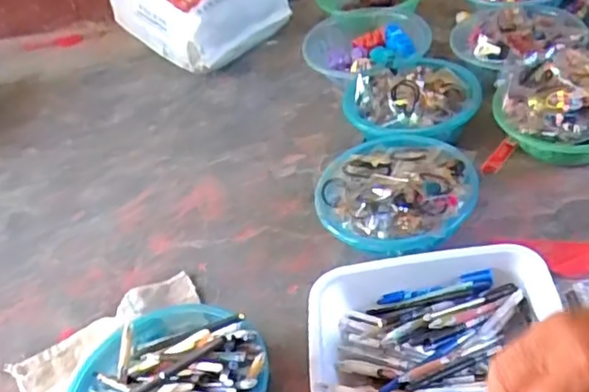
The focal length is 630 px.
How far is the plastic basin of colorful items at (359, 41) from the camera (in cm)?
125.4
